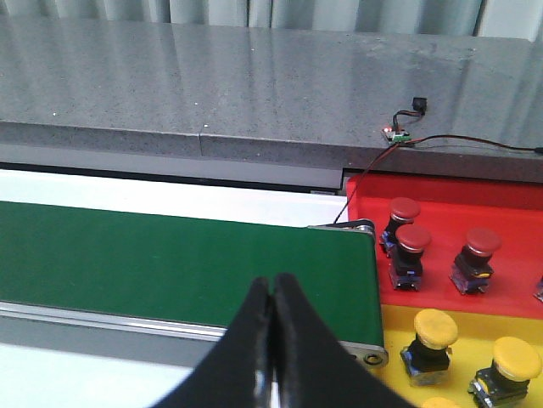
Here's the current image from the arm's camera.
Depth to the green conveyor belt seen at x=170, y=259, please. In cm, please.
Around 44.6 centimeters
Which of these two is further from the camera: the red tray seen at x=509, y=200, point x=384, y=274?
The red tray seen at x=509, y=200
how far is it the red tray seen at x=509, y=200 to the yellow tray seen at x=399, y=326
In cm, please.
Around 30.1 centimeters
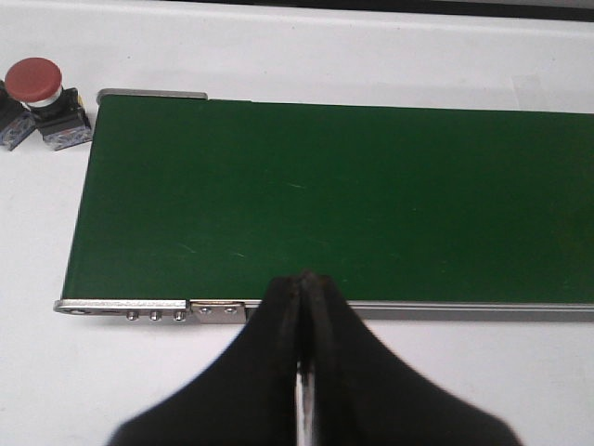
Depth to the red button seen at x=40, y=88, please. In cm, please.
Around 32.8 centimeters
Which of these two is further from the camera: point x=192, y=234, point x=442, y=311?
Point x=442, y=311
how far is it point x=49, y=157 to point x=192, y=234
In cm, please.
Around 17.7 centimeters
